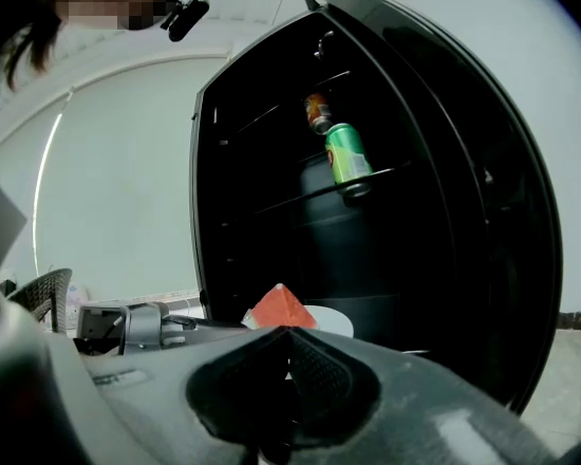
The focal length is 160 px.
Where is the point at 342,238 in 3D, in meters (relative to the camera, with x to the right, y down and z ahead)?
(0.138, 0.014, 0.409)

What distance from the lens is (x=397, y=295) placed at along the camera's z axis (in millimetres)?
315

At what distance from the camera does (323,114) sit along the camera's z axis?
1.049ft

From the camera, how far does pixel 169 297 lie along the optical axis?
637mm

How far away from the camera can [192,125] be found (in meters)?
0.296

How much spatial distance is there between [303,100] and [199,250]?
0.443 m

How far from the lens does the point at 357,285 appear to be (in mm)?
376

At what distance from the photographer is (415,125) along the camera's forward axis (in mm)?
106

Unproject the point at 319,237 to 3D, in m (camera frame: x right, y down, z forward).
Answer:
(0.082, 0.013, 0.446)

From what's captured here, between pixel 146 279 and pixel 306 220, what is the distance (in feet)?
2.657

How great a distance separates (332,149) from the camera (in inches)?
9.67

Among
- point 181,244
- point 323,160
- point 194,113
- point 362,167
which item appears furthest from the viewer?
point 181,244

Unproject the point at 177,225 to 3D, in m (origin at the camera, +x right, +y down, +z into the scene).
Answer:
(-0.569, -0.044, 0.713)

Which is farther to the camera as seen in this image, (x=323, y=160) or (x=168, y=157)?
(x=168, y=157)

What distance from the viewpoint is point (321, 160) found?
0.455 metres

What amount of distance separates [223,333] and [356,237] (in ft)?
1.174

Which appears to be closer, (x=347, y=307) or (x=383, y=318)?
(x=383, y=318)

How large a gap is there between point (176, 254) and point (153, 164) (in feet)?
1.831

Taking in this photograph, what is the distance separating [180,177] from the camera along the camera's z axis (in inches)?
30.13

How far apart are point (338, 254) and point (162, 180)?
3.154ft

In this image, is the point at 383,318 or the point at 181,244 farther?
the point at 181,244

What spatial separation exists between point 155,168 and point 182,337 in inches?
40.02

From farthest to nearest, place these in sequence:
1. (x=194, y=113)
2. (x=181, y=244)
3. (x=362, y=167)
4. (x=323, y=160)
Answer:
1. (x=181, y=244)
2. (x=323, y=160)
3. (x=194, y=113)
4. (x=362, y=167)
